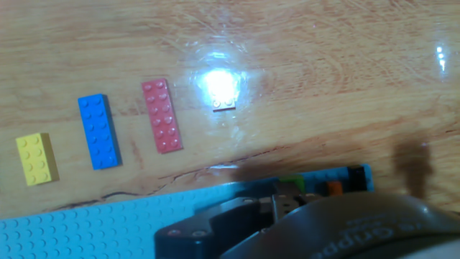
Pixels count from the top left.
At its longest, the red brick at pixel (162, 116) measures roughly 5 cm.
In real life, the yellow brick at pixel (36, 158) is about 3 cm long.
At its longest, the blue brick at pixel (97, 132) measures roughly 5 cm.
